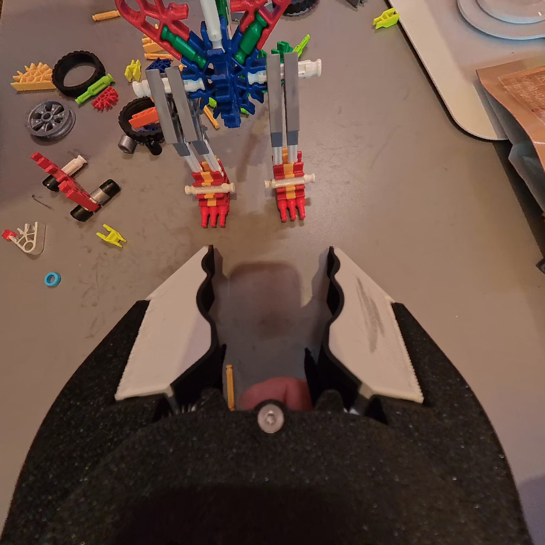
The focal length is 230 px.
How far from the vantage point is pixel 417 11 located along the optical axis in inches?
7.42

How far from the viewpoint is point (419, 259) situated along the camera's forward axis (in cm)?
14.8

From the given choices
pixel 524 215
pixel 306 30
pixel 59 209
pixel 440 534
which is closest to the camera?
pixel 440 534

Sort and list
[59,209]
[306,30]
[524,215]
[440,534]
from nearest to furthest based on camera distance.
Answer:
[440,534] → [524,215] → [59,209] → [306,30]

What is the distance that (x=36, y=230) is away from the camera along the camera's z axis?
16.7cm

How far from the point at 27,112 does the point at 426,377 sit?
0.339 metres

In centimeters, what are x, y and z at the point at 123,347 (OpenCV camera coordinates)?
(-4.6, 2.3, 7.2)

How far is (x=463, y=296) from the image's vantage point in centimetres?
14.0

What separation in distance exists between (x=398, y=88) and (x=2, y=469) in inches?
14.62

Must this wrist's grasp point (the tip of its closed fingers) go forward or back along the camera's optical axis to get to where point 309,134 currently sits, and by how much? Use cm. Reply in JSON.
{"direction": "forward", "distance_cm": 2.3}

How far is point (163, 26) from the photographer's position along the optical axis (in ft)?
0.284

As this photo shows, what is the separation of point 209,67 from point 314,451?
0.473ft

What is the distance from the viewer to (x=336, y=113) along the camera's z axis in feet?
0.583

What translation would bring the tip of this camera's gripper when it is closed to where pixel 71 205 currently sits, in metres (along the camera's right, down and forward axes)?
(-0.156, -0.037, 0.025)

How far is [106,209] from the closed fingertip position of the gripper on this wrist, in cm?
13.3

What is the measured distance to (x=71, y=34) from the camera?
0.219 meters

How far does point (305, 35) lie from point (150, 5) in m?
0.174

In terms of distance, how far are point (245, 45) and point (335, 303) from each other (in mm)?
113

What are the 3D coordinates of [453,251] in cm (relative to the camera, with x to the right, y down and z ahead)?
(11.6, -1.4, 14.7)

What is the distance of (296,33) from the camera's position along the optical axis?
199mm

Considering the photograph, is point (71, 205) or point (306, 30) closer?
point (71, 205)

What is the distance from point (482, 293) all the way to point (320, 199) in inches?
4.58

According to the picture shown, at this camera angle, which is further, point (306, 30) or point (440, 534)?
point (306, 30)

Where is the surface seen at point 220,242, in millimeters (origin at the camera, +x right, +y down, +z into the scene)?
(-36, -21, 161)

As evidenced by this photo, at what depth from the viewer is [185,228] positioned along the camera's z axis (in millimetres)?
166

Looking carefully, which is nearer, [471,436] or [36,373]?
[471,436]

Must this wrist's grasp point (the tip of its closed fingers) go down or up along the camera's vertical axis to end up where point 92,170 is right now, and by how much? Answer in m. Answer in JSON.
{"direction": "up", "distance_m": 0.067}
